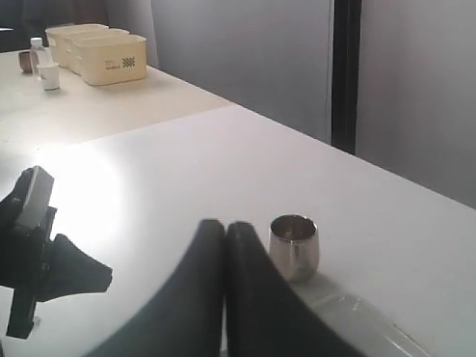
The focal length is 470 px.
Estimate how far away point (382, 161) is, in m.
1.47
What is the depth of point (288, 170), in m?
1.00
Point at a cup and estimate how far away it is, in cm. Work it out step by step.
Position in the image: (293, 247)
Opposite edges: (294, 214), (294, 282)
Size in the image = 282 - 214 = 68 px
True size ≈ 9.3 cm
Depth = focal length * true size / size in the image = 470 * 9.3 / 68 = 64.3 cm
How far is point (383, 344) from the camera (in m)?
0.57
